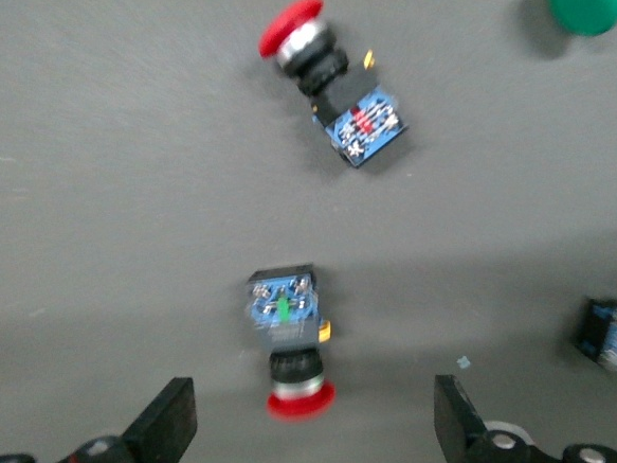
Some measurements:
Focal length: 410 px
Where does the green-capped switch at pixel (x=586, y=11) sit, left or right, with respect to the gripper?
Right.

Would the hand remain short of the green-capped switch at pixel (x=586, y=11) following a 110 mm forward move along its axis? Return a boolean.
False

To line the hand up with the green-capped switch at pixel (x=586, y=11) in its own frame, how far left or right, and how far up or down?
129 mm to the right and 173 mm up.

